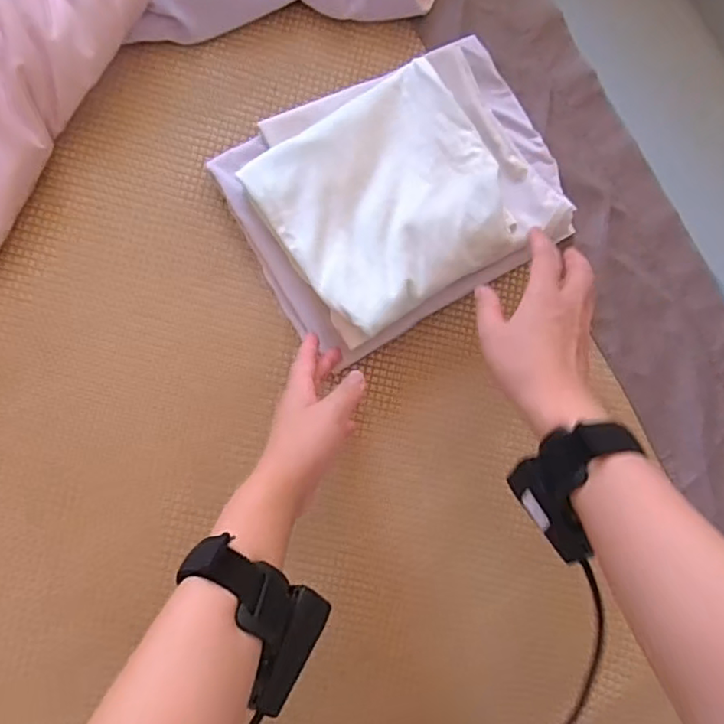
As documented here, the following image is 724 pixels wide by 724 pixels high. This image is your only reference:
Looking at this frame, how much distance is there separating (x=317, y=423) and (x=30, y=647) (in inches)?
11.59

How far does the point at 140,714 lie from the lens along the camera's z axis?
25.1cm

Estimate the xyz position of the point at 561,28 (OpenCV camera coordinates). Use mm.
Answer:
(185, -309, 553)

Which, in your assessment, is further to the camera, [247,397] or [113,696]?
[247,397]

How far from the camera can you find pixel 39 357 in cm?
47.1

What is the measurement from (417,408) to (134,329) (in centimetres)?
24.2

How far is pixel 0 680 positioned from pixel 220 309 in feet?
1.071

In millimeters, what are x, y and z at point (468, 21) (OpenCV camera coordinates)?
(98, -311, 546)

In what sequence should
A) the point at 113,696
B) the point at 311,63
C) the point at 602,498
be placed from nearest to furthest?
the point at 113,696 < the point at 602,498 < the point at 311,63

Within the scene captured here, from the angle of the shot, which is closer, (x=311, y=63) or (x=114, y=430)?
(x=114, y=430)

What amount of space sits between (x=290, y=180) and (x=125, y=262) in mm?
152

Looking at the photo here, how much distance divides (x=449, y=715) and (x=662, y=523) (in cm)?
30.3

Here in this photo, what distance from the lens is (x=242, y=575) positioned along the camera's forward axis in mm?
313

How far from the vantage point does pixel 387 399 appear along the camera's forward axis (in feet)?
1.650

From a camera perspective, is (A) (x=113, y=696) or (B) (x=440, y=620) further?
(B) (x=440, y=620)

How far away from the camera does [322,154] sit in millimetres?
475

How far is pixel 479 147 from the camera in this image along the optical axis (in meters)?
0.465

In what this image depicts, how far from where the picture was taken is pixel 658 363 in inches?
21.11

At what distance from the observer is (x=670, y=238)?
21.74 inches

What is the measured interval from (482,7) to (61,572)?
60.9 centimetres

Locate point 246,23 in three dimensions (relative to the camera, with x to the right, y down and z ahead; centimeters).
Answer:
(-9.9, -29.0, 51.2)

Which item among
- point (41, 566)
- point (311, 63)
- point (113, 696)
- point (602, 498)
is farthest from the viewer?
point (311, 63)

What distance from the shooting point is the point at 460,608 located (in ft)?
1.597
